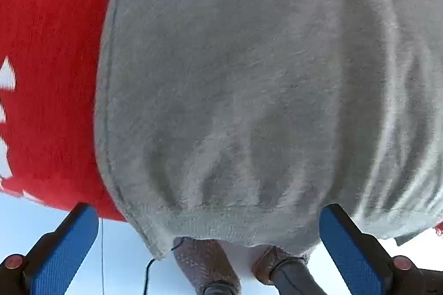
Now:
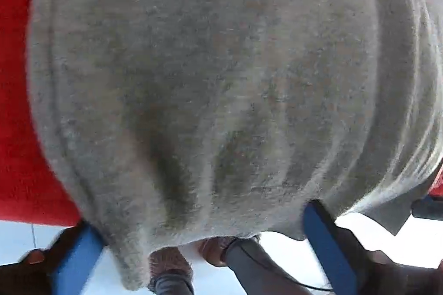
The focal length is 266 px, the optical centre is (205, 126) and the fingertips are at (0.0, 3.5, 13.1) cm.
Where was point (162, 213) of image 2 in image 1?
[167, 213]
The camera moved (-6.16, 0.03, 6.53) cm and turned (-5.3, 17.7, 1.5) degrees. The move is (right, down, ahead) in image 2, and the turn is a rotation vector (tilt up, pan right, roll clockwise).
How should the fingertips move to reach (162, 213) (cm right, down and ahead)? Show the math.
In image 1: (167, 213)
Lens distortion: small
Corrected for the turn = (167, 213) rotated by (5.3, -17.7, -1.5) degrees = (81, 195)
Disparity in x = 81 − 162 = -81 px
Pixels from centre = 81 − 205 = -124 px
Depth = (focal length × move right − pixels from centre × move ahead) / disparity = (266 × (-6.16) − (-124) × 6.53) / (-81) = (-1638.56 − (-809.72)) / (-81) = -828.84 / (-81) = 10.2 cm
Right of the camera ≈ -1.7 cm
Down from the camera ≈ 3.5 cm
From the fingertips = (right, down, depth) − fingertips = (-1.7, 3.5, 10.2) − (0.0, 3.5, 13.1) = (-1.7, 0.0, -2.9) cm
Would the fingertips close on that exact spot? maybe
